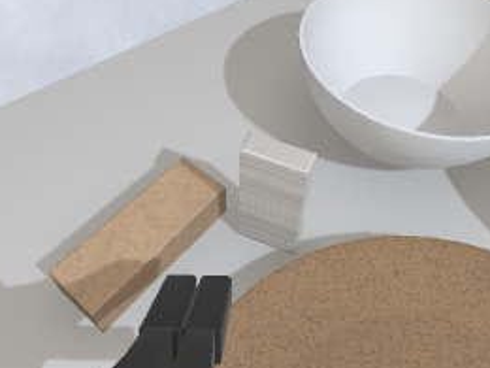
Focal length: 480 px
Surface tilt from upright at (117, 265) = 90 deg
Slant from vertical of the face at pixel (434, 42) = 31 deg
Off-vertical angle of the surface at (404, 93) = 90 deg
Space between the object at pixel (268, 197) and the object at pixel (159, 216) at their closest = 1.1 centimeters
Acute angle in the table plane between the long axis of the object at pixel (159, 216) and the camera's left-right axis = 50 deg
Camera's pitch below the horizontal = 55 deg
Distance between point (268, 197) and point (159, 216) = 4.9 centimeters
